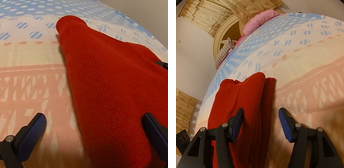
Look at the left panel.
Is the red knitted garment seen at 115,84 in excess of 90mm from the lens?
yes
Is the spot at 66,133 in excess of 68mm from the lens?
yes
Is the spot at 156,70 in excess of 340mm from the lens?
no
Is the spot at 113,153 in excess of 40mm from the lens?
yes
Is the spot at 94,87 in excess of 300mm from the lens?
no
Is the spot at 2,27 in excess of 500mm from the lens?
no
